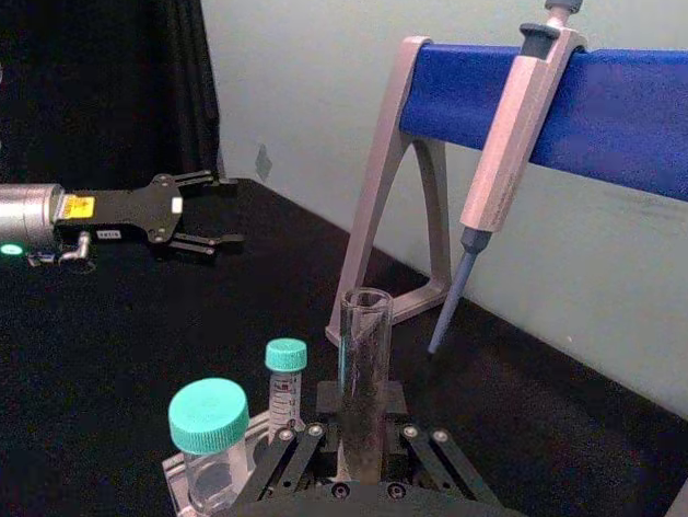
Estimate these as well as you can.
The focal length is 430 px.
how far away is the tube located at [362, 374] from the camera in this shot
5.4 inches.
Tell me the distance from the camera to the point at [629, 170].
8.9 inches.
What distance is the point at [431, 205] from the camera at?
17.1 inches.
